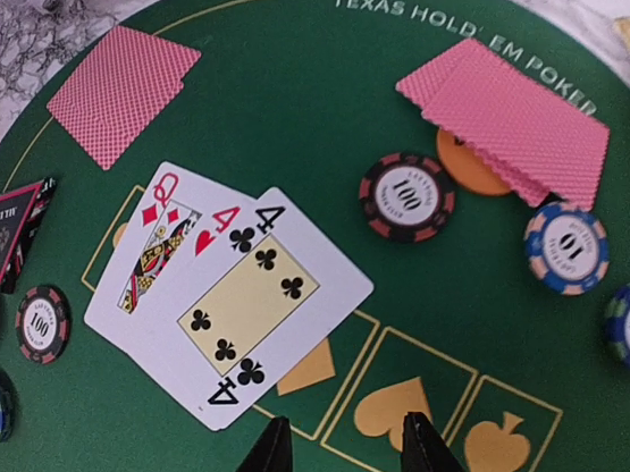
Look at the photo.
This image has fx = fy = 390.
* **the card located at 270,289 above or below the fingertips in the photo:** above
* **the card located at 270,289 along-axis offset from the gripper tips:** 7 cm
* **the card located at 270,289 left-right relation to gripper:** left
